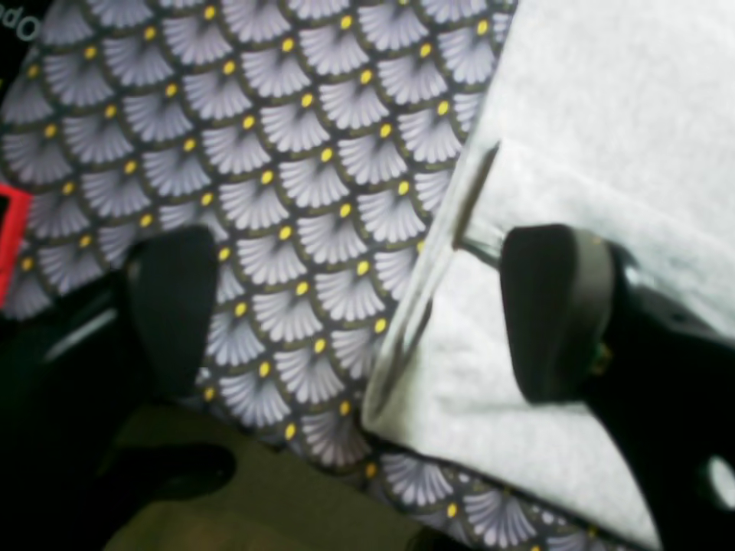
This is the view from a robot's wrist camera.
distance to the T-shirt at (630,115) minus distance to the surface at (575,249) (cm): 11.5
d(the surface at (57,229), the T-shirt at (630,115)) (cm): 26.1
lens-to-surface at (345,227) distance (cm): 18.5
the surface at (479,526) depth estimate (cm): 17.9
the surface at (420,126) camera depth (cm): 18.6
